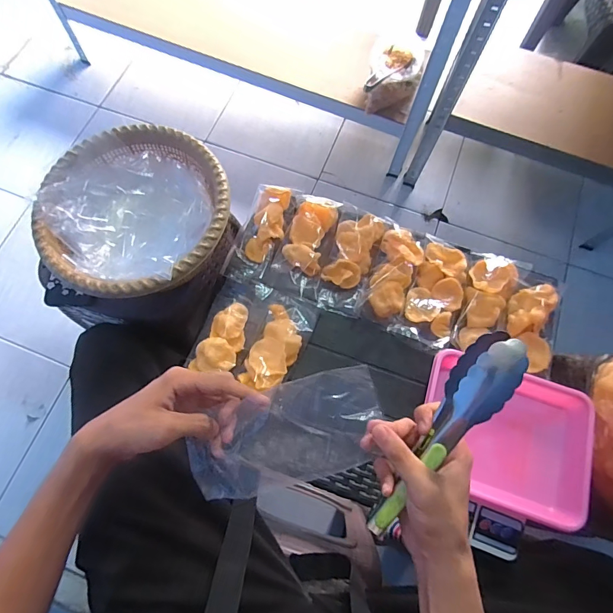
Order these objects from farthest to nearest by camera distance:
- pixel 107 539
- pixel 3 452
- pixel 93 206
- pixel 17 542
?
pixel 3 452, pixel 93 206, pixel 107 539, pixel 17 542

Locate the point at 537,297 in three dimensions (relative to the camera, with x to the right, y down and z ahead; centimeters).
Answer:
(37.5, -1.6, 63.8)

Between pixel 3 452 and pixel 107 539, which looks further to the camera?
pixel 3 452

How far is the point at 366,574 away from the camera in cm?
59.5

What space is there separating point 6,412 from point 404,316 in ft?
3.478

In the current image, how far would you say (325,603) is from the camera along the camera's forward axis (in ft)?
1.552

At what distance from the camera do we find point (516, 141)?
995 millimetres

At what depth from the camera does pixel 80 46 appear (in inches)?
51.51

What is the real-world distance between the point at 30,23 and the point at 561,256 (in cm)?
206.0

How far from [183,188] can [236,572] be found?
1.727 feet

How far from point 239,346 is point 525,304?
0.467 metres

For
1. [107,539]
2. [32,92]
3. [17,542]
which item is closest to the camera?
[17,542]

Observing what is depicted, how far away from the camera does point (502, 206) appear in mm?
1274

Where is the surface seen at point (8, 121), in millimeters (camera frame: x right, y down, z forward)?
(-1014, -628, 1291)

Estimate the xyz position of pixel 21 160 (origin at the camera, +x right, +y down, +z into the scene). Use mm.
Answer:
(-949, -486, 1271)

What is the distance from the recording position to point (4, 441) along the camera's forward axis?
1.005 m

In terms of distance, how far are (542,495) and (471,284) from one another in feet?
1.042

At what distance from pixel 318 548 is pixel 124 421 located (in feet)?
1.201

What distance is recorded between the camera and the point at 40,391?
3.426 feet

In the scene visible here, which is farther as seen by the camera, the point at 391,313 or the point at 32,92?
the point at 32,92

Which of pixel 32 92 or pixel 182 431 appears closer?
pixel 182 431

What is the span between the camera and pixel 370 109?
107.3 centimetres

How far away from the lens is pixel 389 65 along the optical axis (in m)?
1.015
